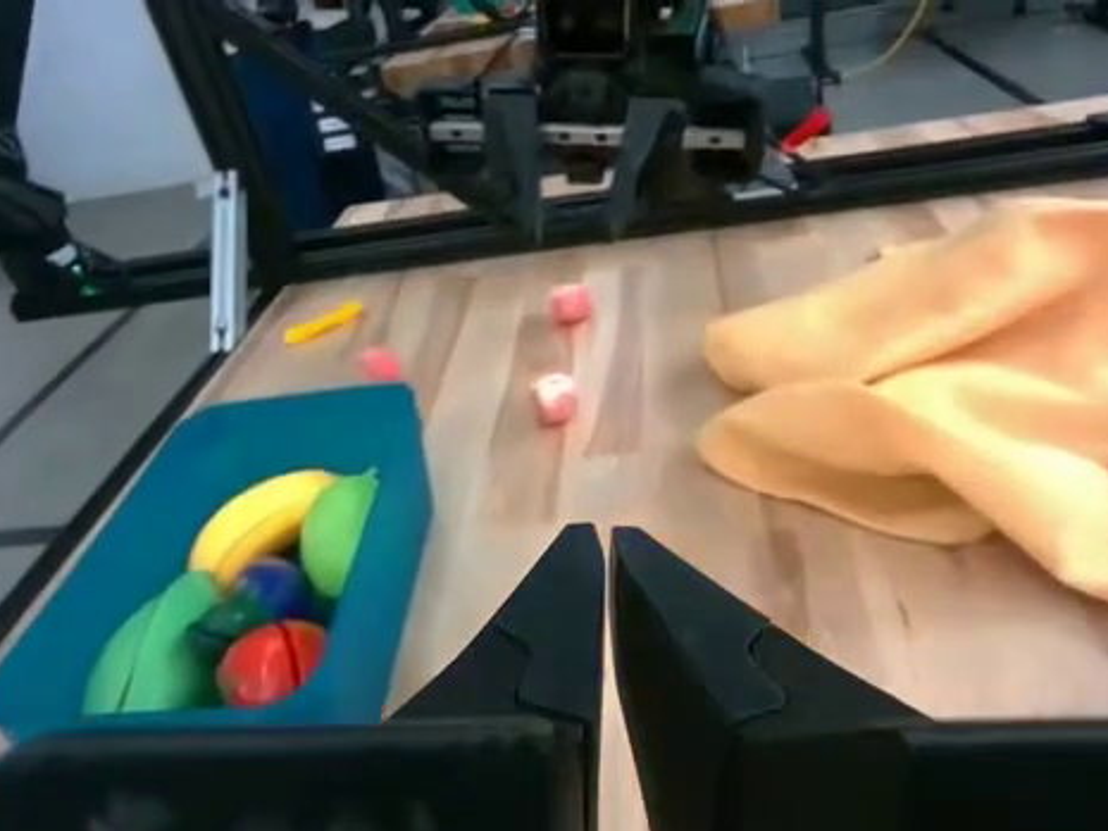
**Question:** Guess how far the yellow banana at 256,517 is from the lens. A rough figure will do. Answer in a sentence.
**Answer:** The camera is separated from the yellow banana at 256,517 by 14 in.

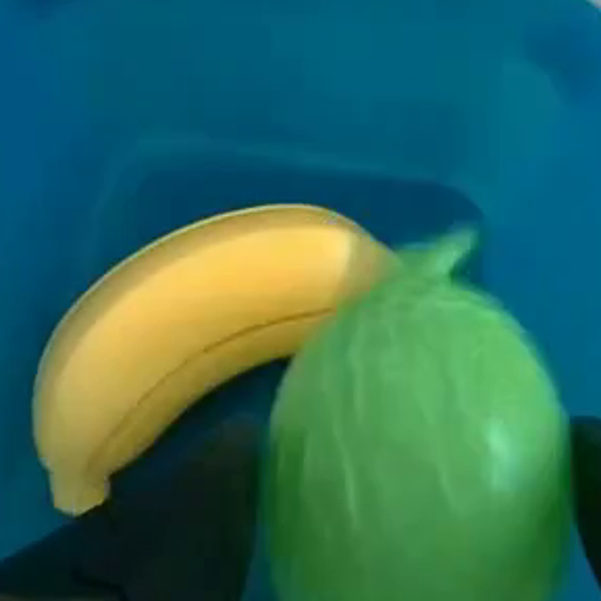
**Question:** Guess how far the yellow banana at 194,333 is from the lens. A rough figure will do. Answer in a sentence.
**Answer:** The camera is separated from the yellow banana at 194,333 by 6 in.

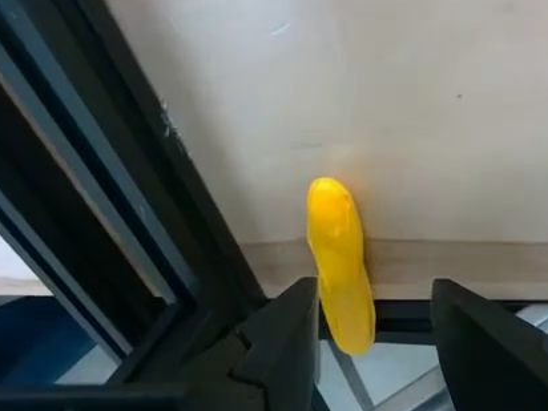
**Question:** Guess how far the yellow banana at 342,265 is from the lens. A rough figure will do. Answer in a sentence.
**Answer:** The camera is separated from the yellow banana at 342,265 by 5 in.

